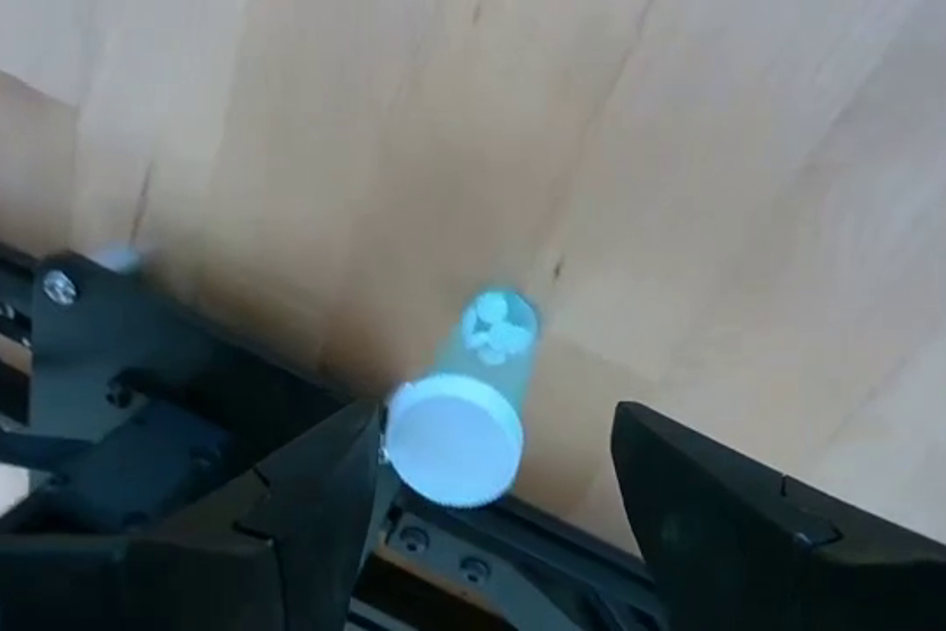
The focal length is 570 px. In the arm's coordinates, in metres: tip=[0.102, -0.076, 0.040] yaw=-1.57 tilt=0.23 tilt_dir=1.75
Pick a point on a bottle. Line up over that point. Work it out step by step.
Bottle: at (470, 412)
Where the gripper would land: (492, 419)
Gap right in the picture ≈ -0.005 m
Gap up in the picture ≈ 0.002 m
Picture right, in the arm's axes = (cos(yaw), sin(yaw)) = (cos(-1.57), sin(-1.57)) = (0.001, -1.000)
Picture up, in the arm's axes = (-sin(yaw), cos(yaw)) = (1.000, 0.001)
Move = gap right × picture right + gap up × picture up = -0.005 × (0.001, -1.000) + 0.002 × (1.000, 0.001) = (0.002, 0.005) m
Target = tip + move = (0.102, -0.076) + (0.002, 0.005) = (0.104, -0.071) m
Length of the move = √(0.002² + 0.005²) = 0.005 m
Lined up already (within 0.02 m)? 0.005 < 0.02, so yes
